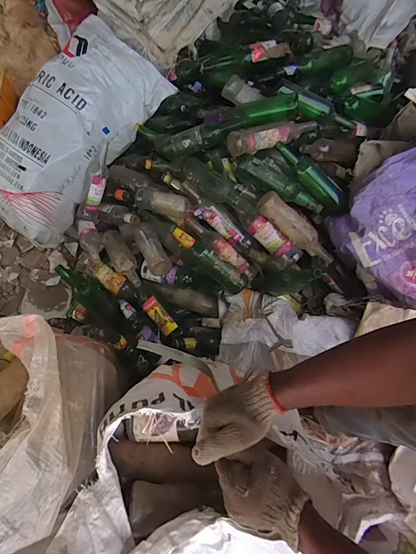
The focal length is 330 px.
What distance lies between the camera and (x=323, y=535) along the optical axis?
0.416m

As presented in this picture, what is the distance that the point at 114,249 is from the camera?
3.513ft

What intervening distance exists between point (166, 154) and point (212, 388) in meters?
0.735

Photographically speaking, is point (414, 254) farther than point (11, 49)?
No

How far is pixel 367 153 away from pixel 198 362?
917 millimetres

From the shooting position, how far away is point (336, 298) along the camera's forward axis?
1.105 metres

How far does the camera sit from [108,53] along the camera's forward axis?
0.970 meters

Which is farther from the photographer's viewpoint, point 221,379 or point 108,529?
point 221,379

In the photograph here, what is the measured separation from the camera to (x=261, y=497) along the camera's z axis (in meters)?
0.442

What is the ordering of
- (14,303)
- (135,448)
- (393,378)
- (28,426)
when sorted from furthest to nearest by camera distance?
(14,303), (135,448), (28,426), (393,378)

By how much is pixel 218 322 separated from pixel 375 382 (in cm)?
64.4

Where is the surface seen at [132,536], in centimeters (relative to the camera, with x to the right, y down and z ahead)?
(-11.7, 38.8, 52.8)

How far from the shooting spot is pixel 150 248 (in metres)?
1.002

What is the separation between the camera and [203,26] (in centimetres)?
108.4

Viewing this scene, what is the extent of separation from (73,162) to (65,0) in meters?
0.520

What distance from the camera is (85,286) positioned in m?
1.023

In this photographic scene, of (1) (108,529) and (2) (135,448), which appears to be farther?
(2) (135,448)

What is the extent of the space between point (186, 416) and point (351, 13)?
5.215 feet

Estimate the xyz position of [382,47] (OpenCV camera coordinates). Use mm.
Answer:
(727, -970, 1381)

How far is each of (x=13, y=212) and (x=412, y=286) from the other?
116.5 cm

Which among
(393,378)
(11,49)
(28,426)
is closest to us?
(393,378)

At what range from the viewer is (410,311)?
0.913 meters

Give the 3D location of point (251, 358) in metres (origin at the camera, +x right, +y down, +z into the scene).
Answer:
(0.116, 0.224, 0.974)
